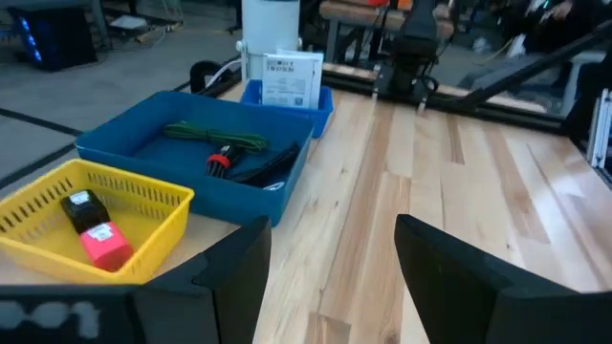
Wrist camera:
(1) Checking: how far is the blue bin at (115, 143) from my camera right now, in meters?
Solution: Somewhere near 0.407 m.
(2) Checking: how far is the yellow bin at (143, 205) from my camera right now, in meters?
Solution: Somewhere near 0.341 m.
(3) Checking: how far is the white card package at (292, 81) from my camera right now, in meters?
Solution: Somewhere near 0.534 m.
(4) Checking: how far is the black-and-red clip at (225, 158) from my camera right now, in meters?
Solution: Somewhere near 0.419 m.
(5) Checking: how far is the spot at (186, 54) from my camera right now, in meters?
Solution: Somewhere near 3.612 m.
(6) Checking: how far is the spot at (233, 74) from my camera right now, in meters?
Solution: Somewhere near 0.688 m.
